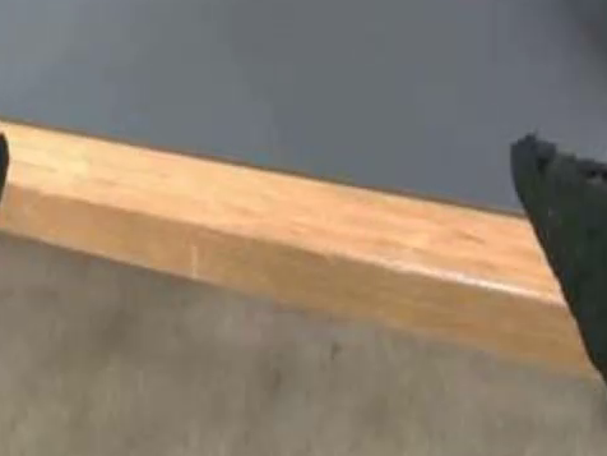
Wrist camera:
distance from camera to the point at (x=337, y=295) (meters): 0.184
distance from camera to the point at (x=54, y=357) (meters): 1.130
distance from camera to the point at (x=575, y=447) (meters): 1.112
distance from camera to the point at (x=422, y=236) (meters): 0.183
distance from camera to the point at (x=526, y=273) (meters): 0.177
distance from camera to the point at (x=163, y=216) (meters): 0.187
